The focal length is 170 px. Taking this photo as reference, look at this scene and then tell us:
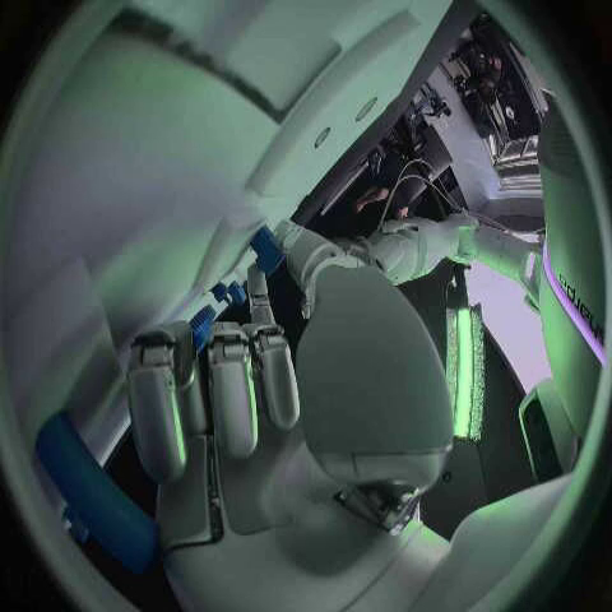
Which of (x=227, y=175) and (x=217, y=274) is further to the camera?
(x=217, y=274)

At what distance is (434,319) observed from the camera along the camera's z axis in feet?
5.626

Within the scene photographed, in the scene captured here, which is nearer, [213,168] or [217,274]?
[213,168]

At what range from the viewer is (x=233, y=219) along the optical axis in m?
0.086

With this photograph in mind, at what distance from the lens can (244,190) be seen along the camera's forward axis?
0.077 meters

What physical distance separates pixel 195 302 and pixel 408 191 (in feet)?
5.100

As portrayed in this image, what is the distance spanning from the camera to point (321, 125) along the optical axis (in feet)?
0.227

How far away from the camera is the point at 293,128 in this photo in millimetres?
62

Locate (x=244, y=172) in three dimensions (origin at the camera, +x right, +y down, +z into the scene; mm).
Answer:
(-26, -47, 65)

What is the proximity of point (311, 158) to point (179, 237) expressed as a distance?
0.092 m

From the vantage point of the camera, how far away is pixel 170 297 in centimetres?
7.9

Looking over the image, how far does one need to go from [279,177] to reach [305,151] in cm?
1.9

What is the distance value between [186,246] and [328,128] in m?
0.091

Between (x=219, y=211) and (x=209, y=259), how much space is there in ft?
0.100

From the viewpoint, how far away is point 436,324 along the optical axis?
5.444 ft

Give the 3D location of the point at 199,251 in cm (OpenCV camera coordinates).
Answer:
(-5.5, -2.3, 8.1)

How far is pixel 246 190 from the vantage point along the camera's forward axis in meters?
0.080

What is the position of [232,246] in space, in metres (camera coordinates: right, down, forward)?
(-0.044, -0.030, 0.102)

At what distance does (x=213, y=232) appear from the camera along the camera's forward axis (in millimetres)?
82

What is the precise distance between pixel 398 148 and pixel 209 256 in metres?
0.736
